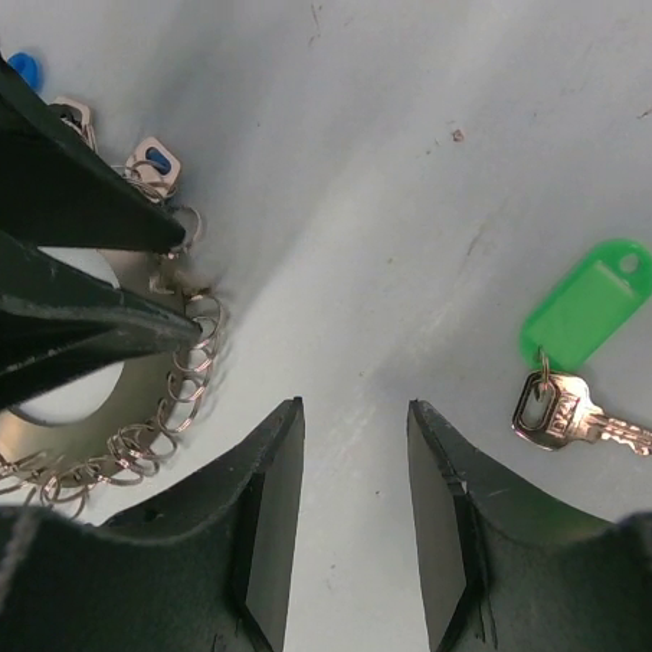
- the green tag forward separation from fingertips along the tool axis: 1.7 inches
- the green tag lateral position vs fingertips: 3.1 inches right
